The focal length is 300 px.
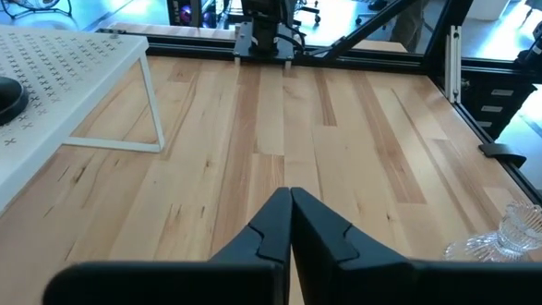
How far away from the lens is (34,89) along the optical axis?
0.23m

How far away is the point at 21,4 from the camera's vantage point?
2973 mm

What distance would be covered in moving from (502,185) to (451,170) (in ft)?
0.22

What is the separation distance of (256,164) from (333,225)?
34.6 cm

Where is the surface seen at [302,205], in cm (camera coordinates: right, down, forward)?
(0.9, 1.6, 8.8)

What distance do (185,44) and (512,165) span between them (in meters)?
0.67

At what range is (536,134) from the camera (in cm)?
206.9

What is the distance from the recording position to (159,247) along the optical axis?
0.31m

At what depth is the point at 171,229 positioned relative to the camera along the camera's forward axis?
1.074 ft

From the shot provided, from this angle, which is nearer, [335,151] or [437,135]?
[335,151]

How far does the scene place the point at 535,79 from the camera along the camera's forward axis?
2.213 ft

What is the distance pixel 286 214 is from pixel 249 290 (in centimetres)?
4.6

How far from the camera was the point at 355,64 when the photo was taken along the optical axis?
67.0cm

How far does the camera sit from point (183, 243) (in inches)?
12.43

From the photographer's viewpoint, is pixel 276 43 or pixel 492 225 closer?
pixel 492 225

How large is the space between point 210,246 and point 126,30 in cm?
66.7

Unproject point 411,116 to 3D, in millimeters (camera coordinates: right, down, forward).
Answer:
(253, -64, 543)

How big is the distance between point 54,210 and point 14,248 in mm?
51

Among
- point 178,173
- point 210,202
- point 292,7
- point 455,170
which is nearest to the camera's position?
point 210,202

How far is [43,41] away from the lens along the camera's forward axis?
11.80 inches

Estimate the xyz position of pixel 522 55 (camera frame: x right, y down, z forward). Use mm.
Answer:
(578, -222, 693)

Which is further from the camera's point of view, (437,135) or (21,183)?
(437,135)

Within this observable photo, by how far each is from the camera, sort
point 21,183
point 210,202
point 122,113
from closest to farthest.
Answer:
point 21,183, point 210,202, point 122,113
